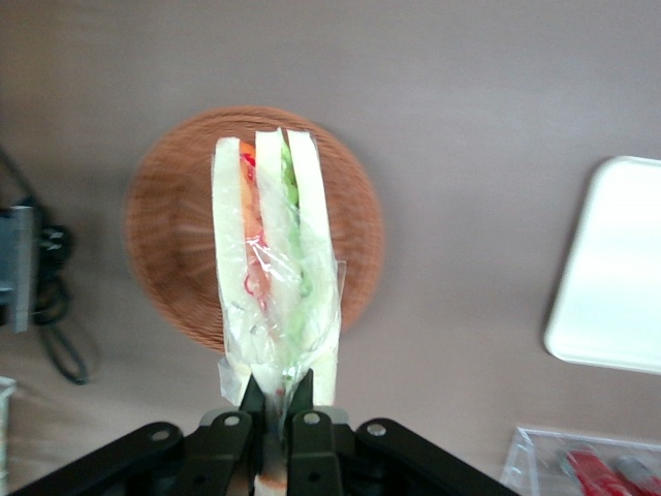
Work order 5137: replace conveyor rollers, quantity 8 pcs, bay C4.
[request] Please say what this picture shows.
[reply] A black gripper holds a plastic-wrapped sandwich over a round woven basket on a grey surface.
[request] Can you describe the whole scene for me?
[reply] A wrapped sandwich with white bread and red and green fillings is held by a black gripper above a round brown basket. A white tray lies on the right of the grey surface, with a clear container holding red items below it. On the left there is a metallic device with a black cable.
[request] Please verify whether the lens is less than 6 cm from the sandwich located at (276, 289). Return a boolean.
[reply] False
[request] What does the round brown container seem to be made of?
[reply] It seems to be made of woven wicker or a similar material.
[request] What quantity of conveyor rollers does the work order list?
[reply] The work order lists 8 pcs.
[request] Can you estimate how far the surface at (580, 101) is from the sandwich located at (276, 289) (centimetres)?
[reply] 46.2 cm.
